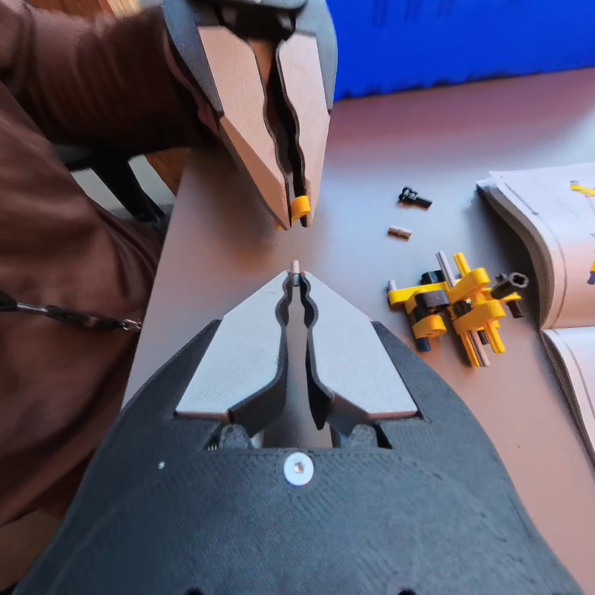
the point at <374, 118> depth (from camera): 23.1 centimeters.
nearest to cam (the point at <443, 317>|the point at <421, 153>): The point at <443, 317>.
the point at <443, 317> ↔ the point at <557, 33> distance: 24.7 centimeters.
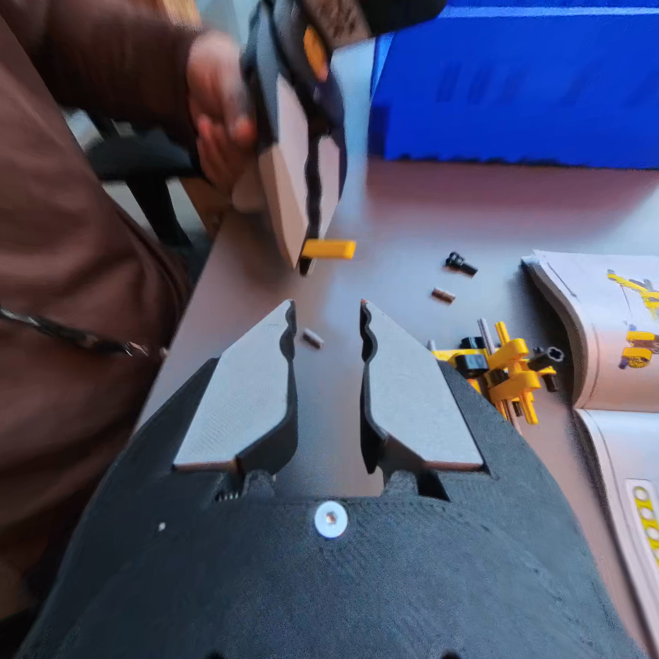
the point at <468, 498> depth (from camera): 5.7 centimeters.
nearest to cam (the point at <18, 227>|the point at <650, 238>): The point at <18, 227>.
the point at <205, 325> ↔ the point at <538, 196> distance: 30.3 centimeters.
